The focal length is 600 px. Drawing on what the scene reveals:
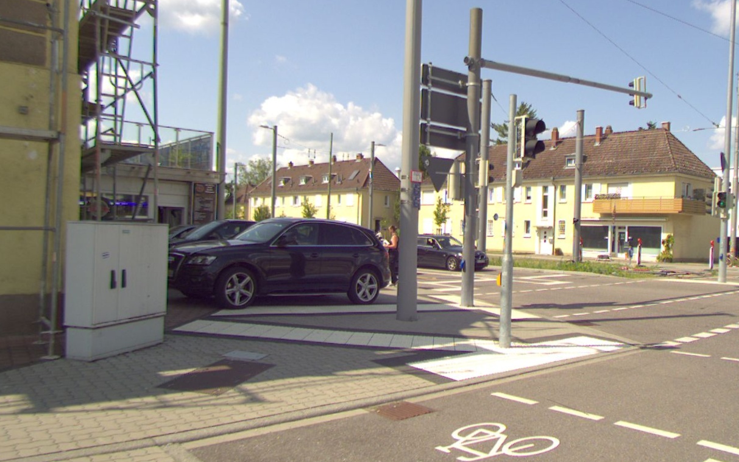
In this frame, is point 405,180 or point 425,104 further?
point 425,104

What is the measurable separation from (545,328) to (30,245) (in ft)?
25.0

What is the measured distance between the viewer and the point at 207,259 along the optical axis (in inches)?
414

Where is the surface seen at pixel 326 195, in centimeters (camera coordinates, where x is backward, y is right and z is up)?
(-7692, -527, 425)

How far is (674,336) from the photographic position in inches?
375

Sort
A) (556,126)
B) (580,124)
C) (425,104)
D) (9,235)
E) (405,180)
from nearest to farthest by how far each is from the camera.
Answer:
(9,235) → (405,180) → (425,104) → (580,124) → (556,126)

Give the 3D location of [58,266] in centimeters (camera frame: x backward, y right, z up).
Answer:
(-669, -324, -36)

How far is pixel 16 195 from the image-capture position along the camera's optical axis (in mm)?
7604

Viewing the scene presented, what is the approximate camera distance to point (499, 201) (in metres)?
54.6

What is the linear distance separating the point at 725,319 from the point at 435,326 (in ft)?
20.0

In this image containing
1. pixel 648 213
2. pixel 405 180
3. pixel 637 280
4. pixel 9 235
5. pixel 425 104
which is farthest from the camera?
pixel 648 213

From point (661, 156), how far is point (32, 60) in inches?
1790

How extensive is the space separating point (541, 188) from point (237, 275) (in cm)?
4361

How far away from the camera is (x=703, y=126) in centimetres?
2186

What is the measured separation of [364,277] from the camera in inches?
489

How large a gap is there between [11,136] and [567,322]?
29.5 feet

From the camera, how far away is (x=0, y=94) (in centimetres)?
751

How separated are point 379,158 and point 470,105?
62403mm

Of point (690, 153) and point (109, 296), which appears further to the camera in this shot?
point (690, 153)

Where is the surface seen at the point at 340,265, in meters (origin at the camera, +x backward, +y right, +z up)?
(-11.95, -0.54, -0.65)

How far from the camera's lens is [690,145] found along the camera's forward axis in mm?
46770

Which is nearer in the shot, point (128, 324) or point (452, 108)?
point (128, 324)

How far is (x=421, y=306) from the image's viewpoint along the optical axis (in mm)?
12233
